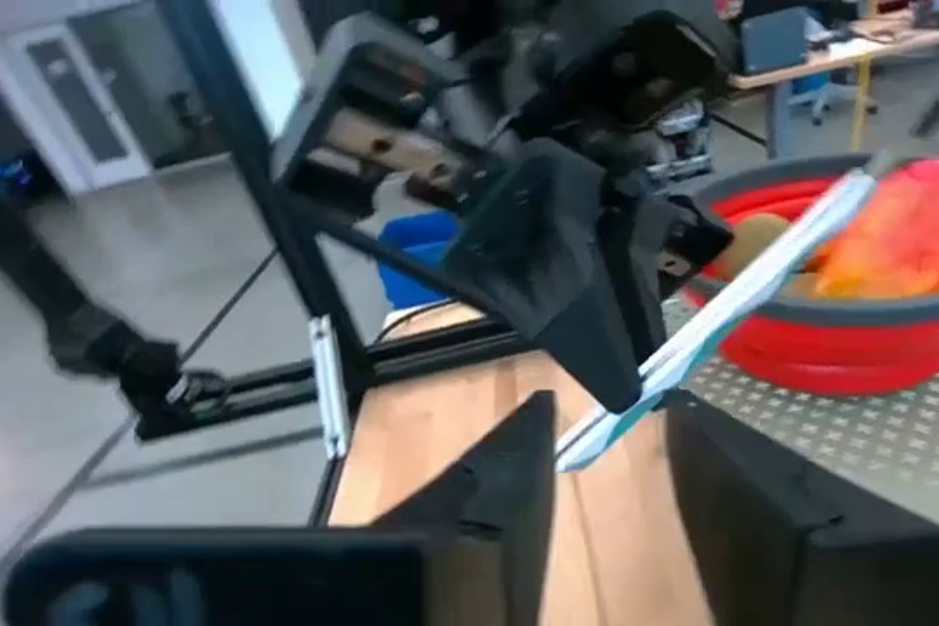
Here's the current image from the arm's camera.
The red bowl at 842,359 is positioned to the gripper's right.
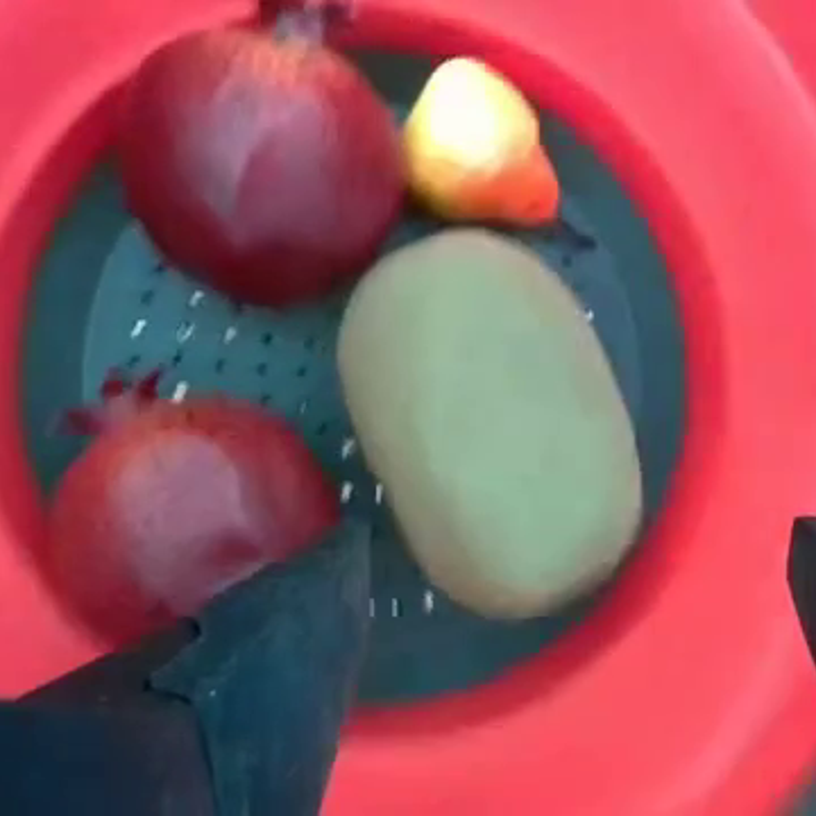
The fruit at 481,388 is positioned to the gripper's left.
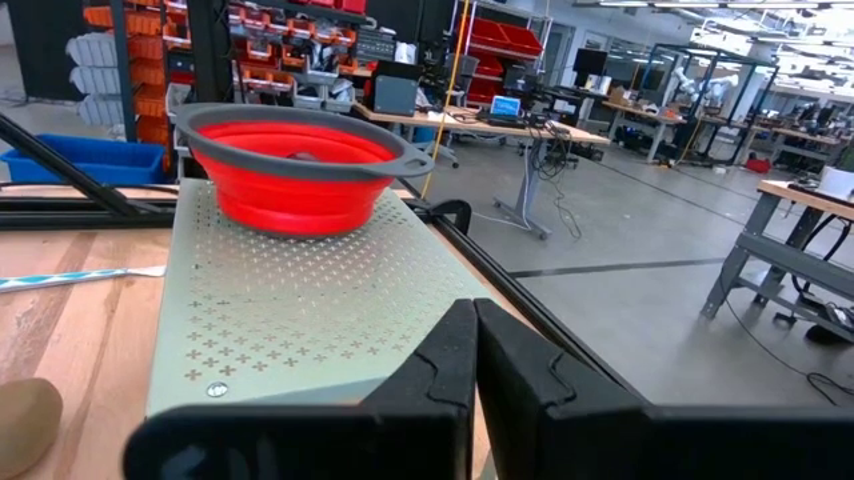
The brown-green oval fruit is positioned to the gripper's left.
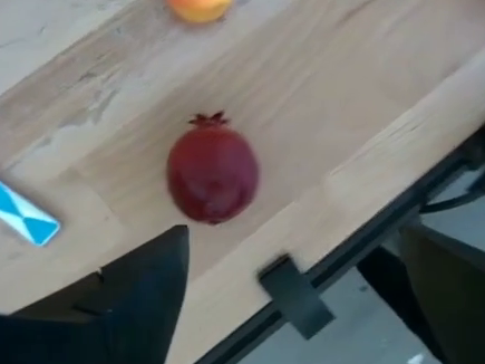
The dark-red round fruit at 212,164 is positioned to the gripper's left.
